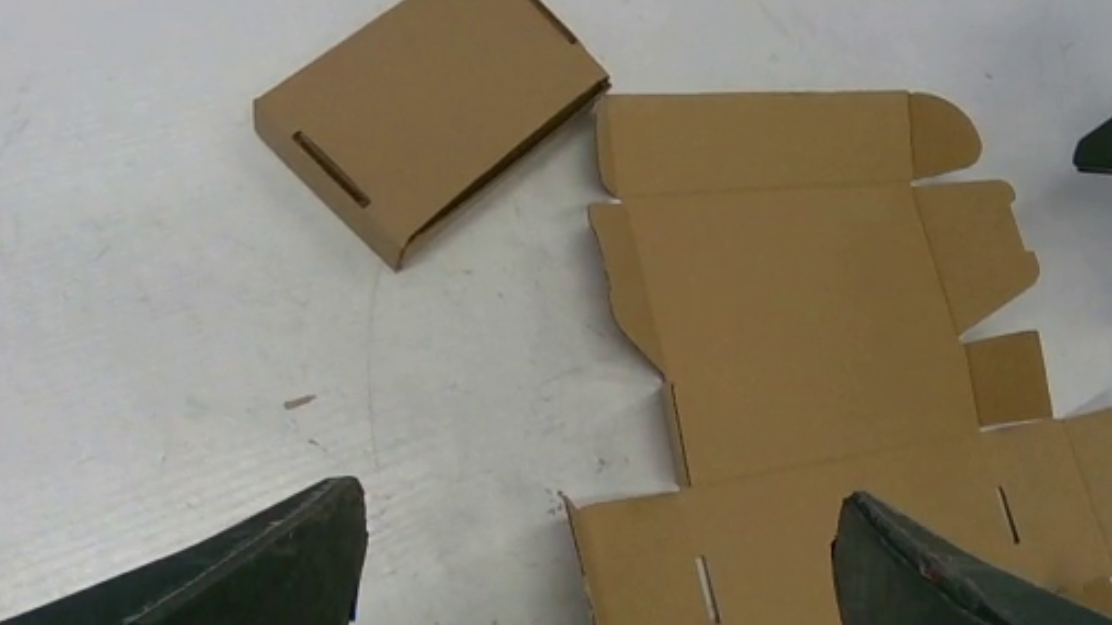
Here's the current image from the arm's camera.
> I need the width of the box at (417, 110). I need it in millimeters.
Approximately 81 mm.
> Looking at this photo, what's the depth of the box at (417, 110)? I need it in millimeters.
Approximately 356 mm.
